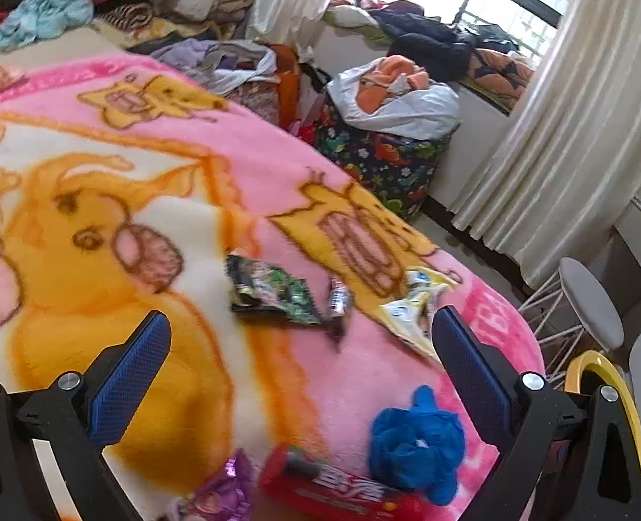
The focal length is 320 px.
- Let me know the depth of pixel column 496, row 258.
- Approximately 140.6 cm.
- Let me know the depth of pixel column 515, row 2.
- Approximately 125.6 cm.
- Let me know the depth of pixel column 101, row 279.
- Approximately 17.8 cm.
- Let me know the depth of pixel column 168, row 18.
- Approximately 101.7 cm.
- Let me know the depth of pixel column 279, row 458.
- Approximately 13.2 cm.
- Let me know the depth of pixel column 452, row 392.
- Approximately 23.7 cm.
